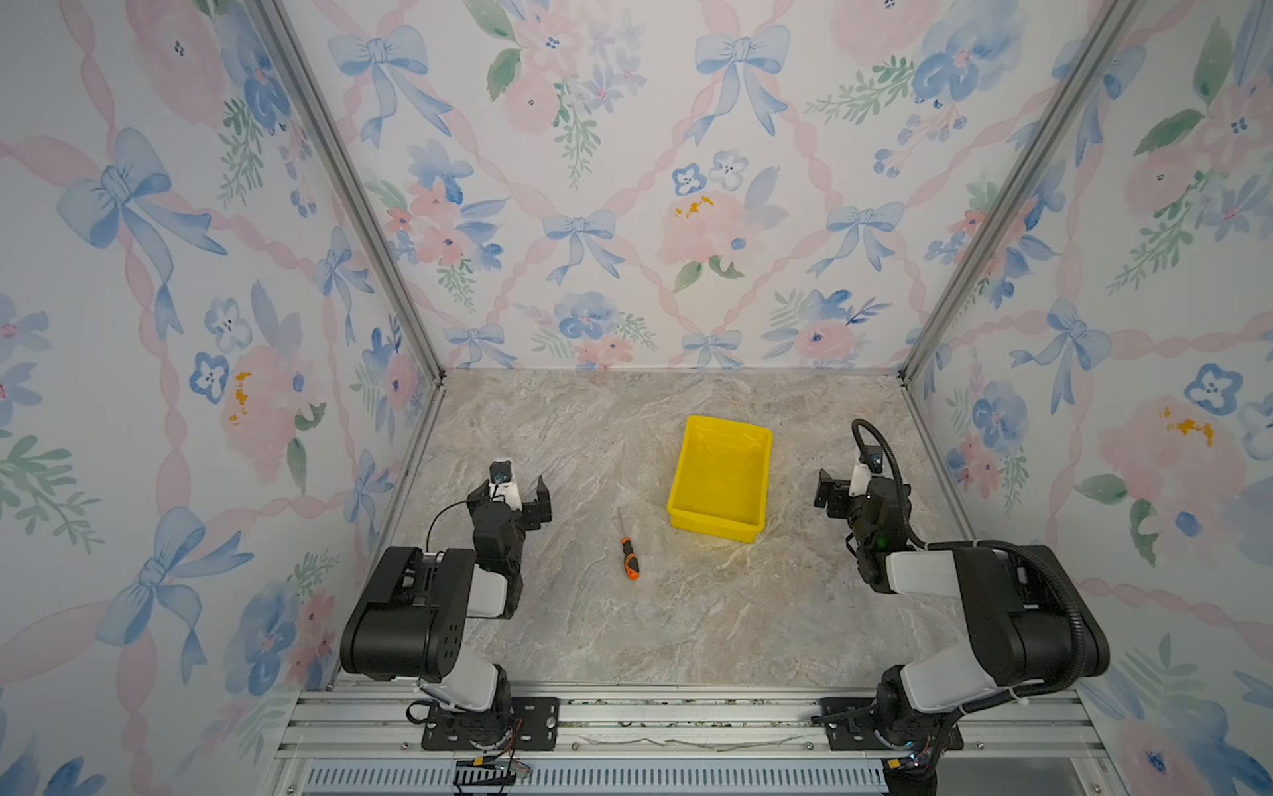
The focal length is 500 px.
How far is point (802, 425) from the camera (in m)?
1.124
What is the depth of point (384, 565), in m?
0.509
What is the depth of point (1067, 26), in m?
0.733
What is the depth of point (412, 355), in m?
1.173
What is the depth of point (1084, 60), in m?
0.733
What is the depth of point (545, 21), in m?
0.729
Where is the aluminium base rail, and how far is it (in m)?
(615, 739), 0.748 m
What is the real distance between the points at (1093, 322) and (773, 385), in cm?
58.3
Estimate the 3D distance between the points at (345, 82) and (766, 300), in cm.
85.1
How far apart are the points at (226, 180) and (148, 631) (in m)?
0.541
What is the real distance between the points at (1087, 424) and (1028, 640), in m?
0.502
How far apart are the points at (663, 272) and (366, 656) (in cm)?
85.6
